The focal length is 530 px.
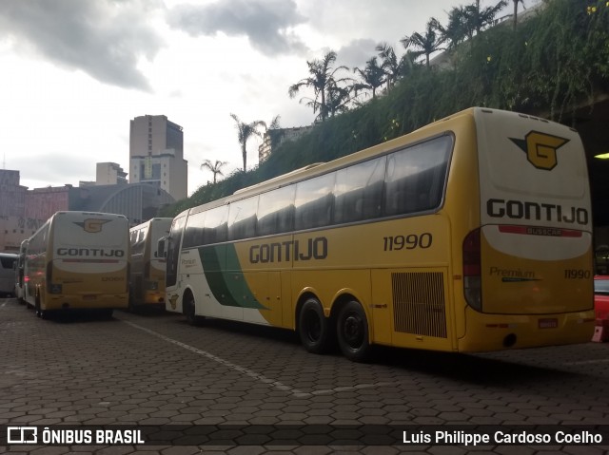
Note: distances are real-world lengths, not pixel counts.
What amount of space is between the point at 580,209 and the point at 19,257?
27109mm

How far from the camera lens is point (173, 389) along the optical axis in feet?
20.7

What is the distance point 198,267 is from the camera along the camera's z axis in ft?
46.4

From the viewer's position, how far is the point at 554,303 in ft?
22.0

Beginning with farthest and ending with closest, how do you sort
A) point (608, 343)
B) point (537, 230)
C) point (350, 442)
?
point (608, 343) > point (537, 230) > point (350, 442)

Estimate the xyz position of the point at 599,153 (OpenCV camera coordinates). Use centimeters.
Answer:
(864, -217, 1552)

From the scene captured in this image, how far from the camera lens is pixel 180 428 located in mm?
4742

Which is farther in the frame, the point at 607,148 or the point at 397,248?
the point at 607,148

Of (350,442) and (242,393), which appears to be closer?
(350,442)

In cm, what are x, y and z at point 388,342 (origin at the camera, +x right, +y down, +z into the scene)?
(117, 160, 736)

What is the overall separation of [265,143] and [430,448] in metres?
35.2

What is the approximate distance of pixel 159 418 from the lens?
5.09 meters

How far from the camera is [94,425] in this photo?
487 cm

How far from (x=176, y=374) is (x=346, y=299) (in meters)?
2.84

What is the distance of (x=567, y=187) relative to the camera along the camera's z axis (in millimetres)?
7066

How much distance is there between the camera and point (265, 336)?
39.6ft

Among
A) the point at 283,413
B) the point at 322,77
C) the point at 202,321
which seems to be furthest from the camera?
the point at 322,77

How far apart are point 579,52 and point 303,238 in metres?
6.63

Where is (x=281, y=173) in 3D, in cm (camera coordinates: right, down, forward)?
(-107, -248, 2425)

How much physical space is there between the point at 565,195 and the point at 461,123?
1.79 m

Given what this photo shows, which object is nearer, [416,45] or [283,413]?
[283,413]

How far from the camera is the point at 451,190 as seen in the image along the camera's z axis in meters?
6.47

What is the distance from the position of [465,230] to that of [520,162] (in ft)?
4.15
